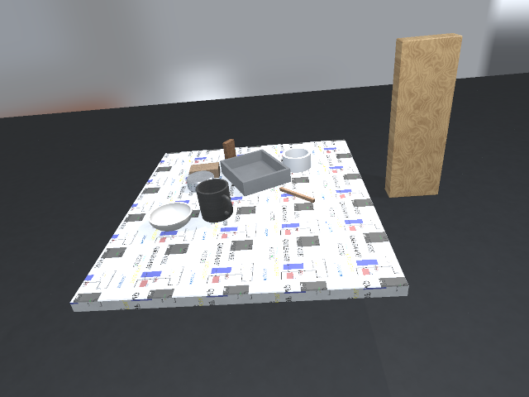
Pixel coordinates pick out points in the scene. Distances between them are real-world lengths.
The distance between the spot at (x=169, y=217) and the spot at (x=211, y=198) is 0.150 m.
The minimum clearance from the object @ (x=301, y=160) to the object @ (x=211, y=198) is 0.261 m.
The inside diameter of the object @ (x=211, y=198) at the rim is 0.075 m.
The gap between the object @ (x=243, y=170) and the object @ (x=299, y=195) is 0.026 m.
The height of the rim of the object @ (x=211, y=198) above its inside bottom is 0.082 m.
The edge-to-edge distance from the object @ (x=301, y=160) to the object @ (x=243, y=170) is 0.023 m.
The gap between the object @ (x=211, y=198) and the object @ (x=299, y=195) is 0.160 m.
